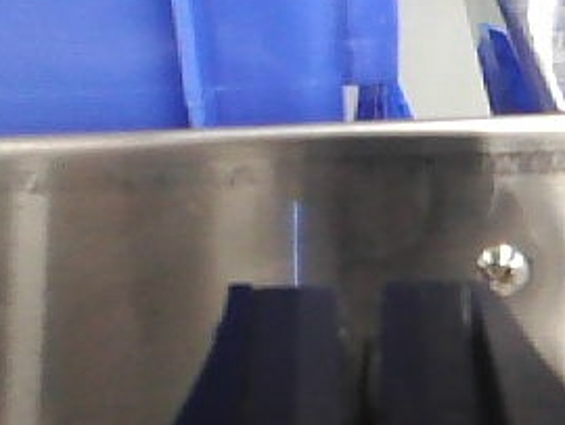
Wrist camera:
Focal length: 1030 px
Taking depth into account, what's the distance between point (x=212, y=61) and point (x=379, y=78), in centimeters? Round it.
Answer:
That's roughly 4 cm.
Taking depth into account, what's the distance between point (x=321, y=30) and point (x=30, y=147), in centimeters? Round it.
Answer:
That's roughly 5 cm.
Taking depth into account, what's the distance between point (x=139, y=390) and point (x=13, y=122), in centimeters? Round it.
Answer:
That's roughly 5 cm.
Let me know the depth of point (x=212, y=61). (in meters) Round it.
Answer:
That's 0.19 m.
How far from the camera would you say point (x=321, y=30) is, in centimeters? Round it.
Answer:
The depth is 18 cm.
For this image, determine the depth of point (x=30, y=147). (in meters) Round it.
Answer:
Its depth is about 0.18 m.
